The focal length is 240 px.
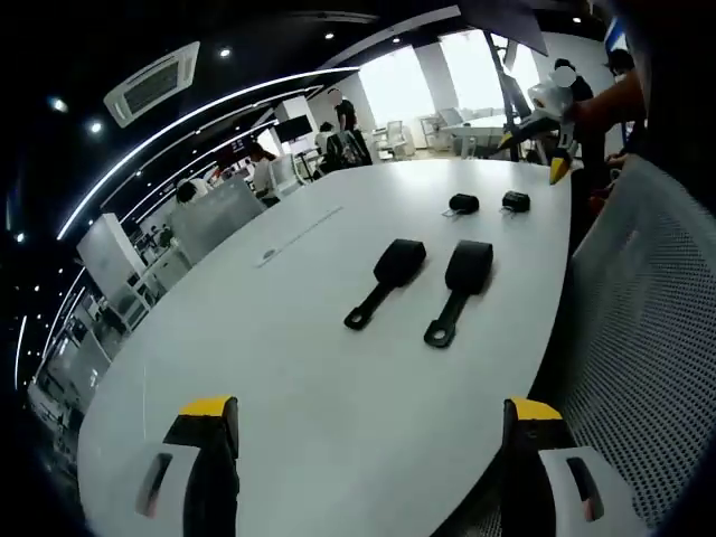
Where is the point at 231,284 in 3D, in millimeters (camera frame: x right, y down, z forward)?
(-281, 2, 425)

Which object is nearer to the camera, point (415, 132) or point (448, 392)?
point (448, 392)

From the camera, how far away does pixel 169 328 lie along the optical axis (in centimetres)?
37.2

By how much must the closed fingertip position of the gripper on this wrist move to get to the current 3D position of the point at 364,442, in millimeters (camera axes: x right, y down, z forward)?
(-7, 74, 50)

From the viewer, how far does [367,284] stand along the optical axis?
1.046 ft

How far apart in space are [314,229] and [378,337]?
1.096 ft

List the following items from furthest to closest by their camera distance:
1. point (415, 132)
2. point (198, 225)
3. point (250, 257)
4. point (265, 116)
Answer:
point (265, 116)
point (415, 132)
point (198, 225)
point (250, 257)

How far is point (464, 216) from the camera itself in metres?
0.396

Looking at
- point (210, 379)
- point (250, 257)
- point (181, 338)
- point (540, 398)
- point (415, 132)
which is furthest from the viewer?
point (415, 132)

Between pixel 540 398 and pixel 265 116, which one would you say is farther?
pixel 265 116

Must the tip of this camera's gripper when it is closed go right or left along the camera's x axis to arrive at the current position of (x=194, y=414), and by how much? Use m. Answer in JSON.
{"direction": "left", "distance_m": 0.077}

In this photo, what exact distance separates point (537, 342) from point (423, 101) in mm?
4816

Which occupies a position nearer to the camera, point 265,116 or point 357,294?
point 357,294

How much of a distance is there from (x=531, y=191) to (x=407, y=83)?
4.626 m

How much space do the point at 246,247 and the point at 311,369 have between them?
1.444ft

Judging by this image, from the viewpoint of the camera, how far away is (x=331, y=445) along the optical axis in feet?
0.551

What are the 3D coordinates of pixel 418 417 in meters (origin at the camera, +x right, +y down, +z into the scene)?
(0.042, 0.112, 0.172)

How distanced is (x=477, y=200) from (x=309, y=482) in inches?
19.28

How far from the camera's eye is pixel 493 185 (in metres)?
0.480

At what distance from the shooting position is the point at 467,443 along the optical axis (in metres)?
0.143

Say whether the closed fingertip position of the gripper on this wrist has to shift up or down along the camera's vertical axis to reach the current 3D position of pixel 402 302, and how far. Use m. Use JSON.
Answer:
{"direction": "up", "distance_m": 0.036}

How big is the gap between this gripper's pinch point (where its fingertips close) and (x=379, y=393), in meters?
0.093

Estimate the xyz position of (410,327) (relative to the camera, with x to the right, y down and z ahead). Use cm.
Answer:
(4.4, 4.7, 24.8)

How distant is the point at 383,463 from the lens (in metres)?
0.148

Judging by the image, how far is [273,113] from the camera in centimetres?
456.0

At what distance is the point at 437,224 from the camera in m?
0.395

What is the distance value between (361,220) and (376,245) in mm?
111
